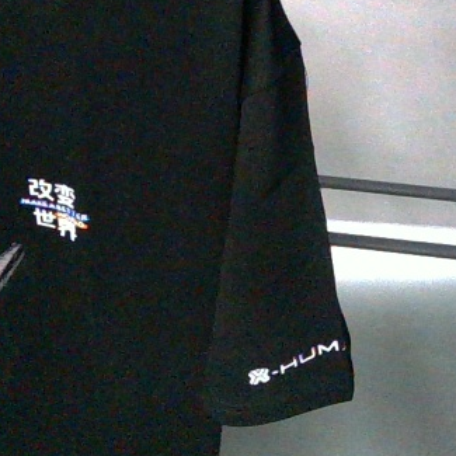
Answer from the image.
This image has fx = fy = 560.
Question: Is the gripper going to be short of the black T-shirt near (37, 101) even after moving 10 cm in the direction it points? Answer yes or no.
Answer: Yes

